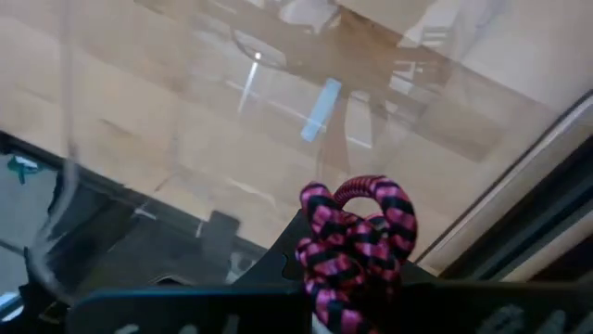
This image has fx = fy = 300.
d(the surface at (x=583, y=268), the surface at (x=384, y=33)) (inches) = 7.9
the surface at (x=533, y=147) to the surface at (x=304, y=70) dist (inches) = 5.8
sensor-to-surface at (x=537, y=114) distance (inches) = 6.7
